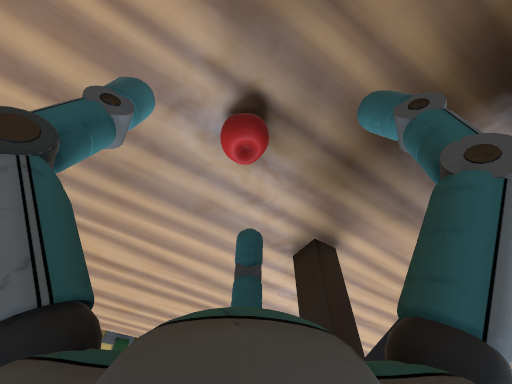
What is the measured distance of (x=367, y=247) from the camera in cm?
36.7

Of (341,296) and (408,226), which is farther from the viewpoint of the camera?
(408,226)

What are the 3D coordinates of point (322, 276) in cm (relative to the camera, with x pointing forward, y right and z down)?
(31.0, 8.0, 10.1)

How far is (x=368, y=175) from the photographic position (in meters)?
0.286

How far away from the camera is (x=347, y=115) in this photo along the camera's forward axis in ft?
0.795

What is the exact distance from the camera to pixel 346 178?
289mm

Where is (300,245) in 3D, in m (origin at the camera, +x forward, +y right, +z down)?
(0.367, 0.063, 0.076)

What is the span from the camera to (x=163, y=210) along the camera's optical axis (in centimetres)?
32.6

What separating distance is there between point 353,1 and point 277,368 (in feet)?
0.768

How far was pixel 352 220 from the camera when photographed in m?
0.332

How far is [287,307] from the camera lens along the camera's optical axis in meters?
0.485

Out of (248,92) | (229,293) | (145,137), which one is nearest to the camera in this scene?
(248,92)

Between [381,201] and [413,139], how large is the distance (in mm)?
226

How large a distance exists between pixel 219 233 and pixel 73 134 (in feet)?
0.899

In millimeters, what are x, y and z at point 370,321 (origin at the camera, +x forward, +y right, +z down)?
(517, 229, 259)

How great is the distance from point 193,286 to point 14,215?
41.5 centimetres

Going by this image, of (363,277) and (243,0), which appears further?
(363,277)

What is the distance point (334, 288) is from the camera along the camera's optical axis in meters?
0.307

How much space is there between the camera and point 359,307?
1.576 feet

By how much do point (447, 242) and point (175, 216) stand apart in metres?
0.308

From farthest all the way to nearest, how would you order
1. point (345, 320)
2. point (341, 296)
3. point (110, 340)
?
1. point (110, 340)
2. point (341, 296)
3. point (345, 320)

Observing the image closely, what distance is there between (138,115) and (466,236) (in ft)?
0.438
